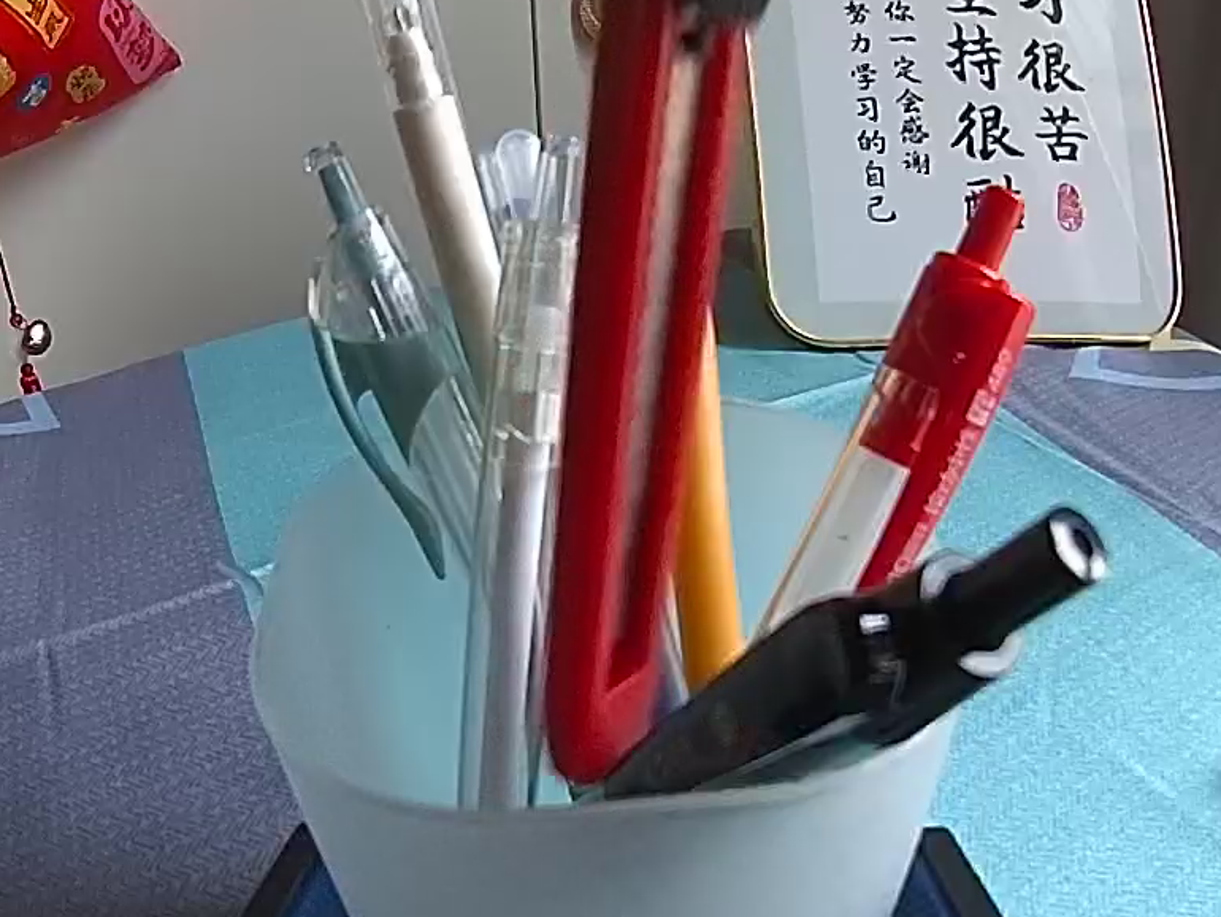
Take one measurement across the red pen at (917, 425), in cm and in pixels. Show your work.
Actual size ≈ 1.2 cm
Opposite edges: (865, 401), (973, 451)
Size in the image = sqrt((973 - 865)^2 + (451 - 401)^2) = 119 px
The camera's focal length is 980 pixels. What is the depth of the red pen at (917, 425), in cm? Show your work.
Depth = focal length * actual size / size in the image = 980 * 1.2 / 119 = 9.9 cm
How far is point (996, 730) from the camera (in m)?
0.20
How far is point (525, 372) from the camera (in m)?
0.10
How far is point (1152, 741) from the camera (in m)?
0.20
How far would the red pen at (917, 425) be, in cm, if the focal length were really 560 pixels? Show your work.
Depth = focal length * actual size / size in the image = 560 * 1.2 / 119 = 5.6 cm
